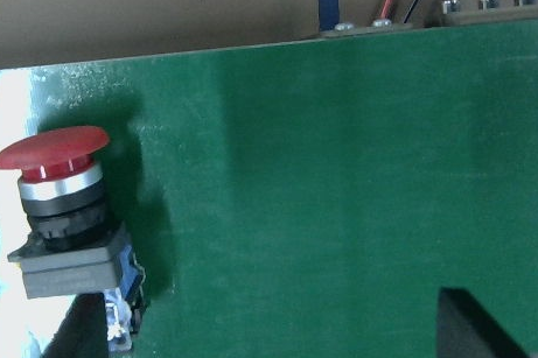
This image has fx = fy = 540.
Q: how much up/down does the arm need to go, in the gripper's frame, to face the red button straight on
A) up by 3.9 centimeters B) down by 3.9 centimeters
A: A
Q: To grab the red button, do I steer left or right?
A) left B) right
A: A
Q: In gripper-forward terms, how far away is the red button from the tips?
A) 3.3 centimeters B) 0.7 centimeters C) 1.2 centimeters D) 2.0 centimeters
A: A
